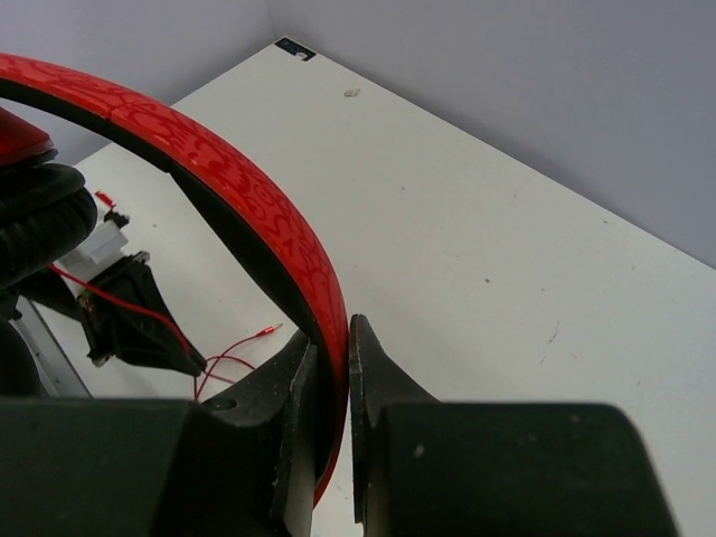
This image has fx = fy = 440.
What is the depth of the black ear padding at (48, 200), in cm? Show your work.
Actual size ≈ 2.7 cm
Opposite edges: (48, 165), (48, 264)
Apparent size = 264 - 165 = 99 px
Distance from the camera = focal length · actual size / apparent size = 440 · 2.7 / 99 = 12.0 cm
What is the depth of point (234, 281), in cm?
64.6
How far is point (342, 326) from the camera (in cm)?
11.5
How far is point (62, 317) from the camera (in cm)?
63.7
